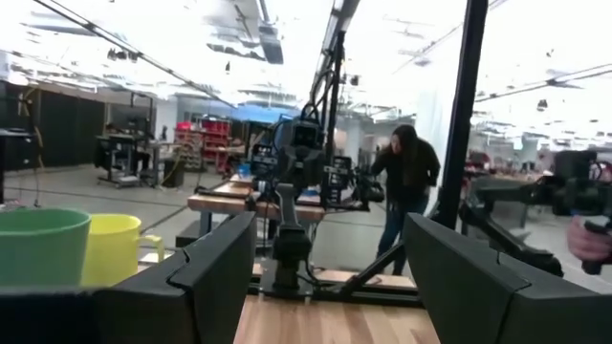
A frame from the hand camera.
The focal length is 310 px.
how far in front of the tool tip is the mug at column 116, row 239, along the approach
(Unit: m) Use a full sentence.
The mug at column 116, row 239 lies ahead of the gripper tips, along the gripper axis, by 0.220 metres.

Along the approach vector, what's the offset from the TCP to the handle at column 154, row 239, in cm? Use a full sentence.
Depth-wise, along the approach, the handle at column 154, row 239 lies in front of the fingers by 24.5 centimetres.

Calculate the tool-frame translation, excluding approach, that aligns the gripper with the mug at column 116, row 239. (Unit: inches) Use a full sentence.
To line the gripper up with the mug at column 116, row 239 in its own frame, it should move 9.4 inches to the left and 5.6 inches down.

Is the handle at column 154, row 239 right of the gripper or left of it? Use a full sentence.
Aligning the TCP with the handle at column 154, row 239 requires a shift to the left.

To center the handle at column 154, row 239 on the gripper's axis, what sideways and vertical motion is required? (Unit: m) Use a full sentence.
To center the handle at column 154, row 239 on the tool axis, the gripper moves 0.208 metres to the left and 0.157 metres down.

